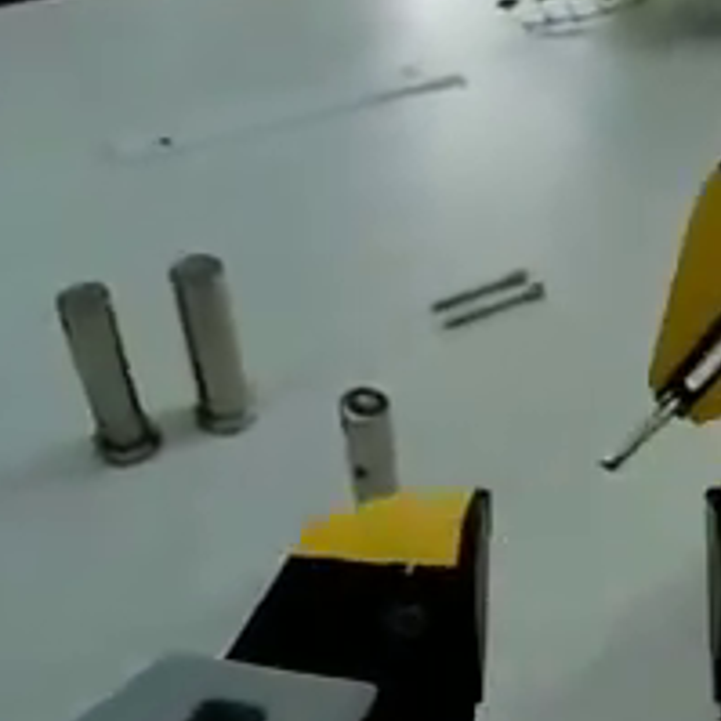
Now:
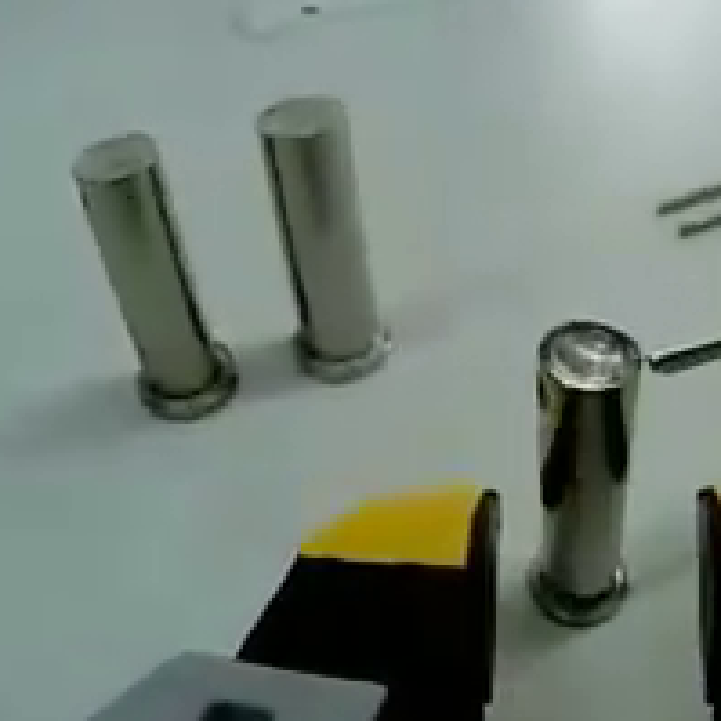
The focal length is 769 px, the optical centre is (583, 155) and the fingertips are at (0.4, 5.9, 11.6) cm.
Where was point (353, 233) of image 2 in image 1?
[230, 338]
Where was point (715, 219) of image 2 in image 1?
[474, 314]
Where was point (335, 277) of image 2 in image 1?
[221, 366]
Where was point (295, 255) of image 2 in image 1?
[195, 354]
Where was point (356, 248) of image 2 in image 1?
[233, 347]
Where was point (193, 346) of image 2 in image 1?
[132, 414]
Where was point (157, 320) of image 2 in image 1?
[109, 399]
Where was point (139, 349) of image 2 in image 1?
[96, 416]
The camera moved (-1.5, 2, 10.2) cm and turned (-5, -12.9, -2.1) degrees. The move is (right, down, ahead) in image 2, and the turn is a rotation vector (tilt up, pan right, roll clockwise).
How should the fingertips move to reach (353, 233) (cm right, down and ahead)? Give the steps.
Match in image 1: (230, 338)
Lens distortion: too large to triangulate
Depth ≈ 16.3 cm
Right of the camera ≈ -5.1 cm
Down from the camera ≈ 1.7 cm
Offset = (right, down, depth) − fingertips = (-5.1, 1.7, 16.3) − (0.4, 5.9, 11.6) = (-5.5, -4.2, 4.7) cm
Between the fingers? no
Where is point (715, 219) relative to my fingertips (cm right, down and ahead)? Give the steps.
Match in image 1: (474, 314)
Lens distortion: small
With the camera's turn undone = (474, 314) rotated by (5, 12.9, 2.1) degrees = (644, 243)
Parallax in x = 644 − 715 = -71 px
Pixels from centre = 644 − 583 = 61 px
Depth = (focal length × move right − pixels from centre × move ahead) / parallax = (769 × (-1.5) − 61 × 10.2) / (-71) = (-1153.5 − 622.2) / (-71) = -1775.7 / (-71) = 25.0 cm
Right of the camera = (x − centre x) × depth / focal length = (715 − 583) × 25.0 / 769 = 4.3 cm
Down from the camera = (y − centre y) × depth / focal length = (219 − 155) × 25.0 / 769 = 2.1 cm
Offset = (right, down, depth) − fingertips = (4.3, 2.1, 25.0) − (0.4, 5.9, 11.6) = (3.9, -3.8, 13.4) cm
Between the fingers? no
